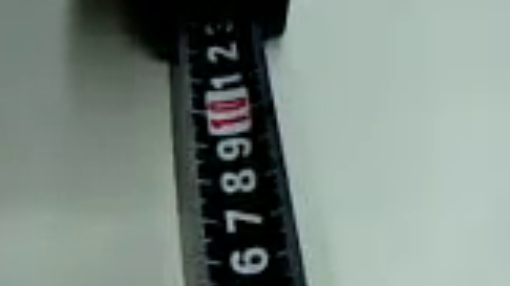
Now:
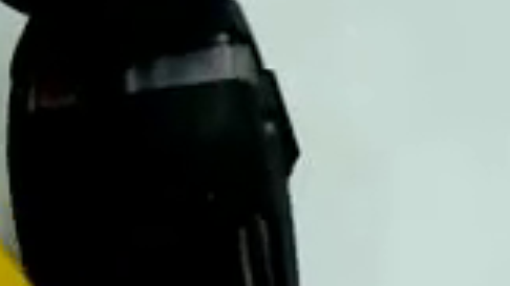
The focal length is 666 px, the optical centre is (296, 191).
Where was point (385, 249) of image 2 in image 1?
out of view
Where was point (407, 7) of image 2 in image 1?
out of view
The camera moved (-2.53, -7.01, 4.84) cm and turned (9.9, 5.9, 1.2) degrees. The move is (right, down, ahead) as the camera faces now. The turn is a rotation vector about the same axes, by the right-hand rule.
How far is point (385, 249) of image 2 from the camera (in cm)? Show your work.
Same point in image 1: out of view, so can't triangulate
Estimated depth ~ 17.9 cm
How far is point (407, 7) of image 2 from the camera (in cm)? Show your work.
Same point in image 1: out of view, so can't triangulate
Estimated depth ~ 25.0 cm
